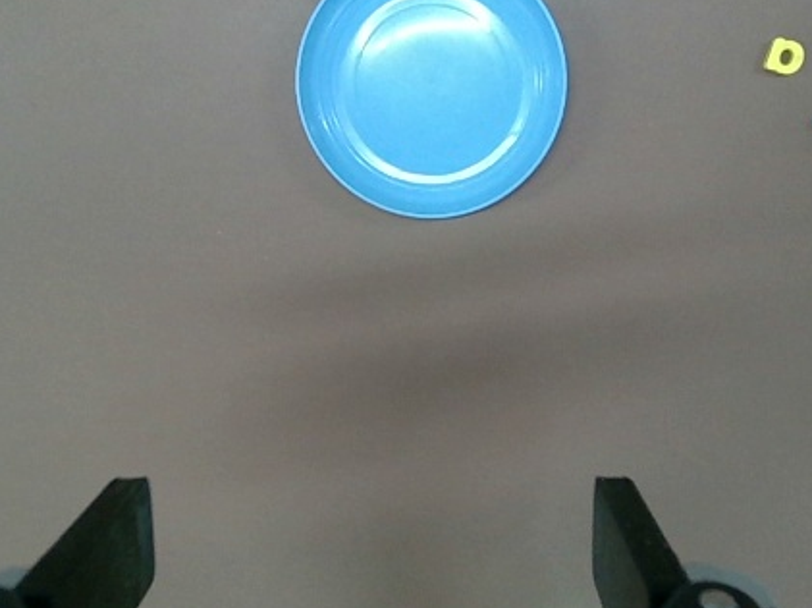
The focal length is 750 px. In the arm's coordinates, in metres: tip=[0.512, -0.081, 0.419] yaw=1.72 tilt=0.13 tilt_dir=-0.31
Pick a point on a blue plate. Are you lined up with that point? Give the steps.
Blue plate: at (431, 62)
Where the gripper would land: (440, 180)
Gap right in the image ≈ -0.006 m
Gap up in the image ≈ 0.089 m
Image right, in the arm's axes = (cos(yaw), sin(yaw)) = (cos(1.72), sin(1.72)) = (-0.149, 0.989)
Image up, in the arm's axes = (-sin(yaw), cos(yaw)) = (-0.989, -0.149)
Move = gap right * image right + gap up * image up = -0.006 * (-0.149, 0.989) + 0.089 * (-0.989, -0.149) = (-0.087, -0.019) m
Goal = tip + move = (0.512, -0.081) + (-0.087, -0.019) = (0.425, -0.100) m
Distance to move = sqrt((-0.087)^2 + (-0.019)^2) = 0.089 m
Lined up (within 0.02 m)? 0.089 >= 0.02, so no
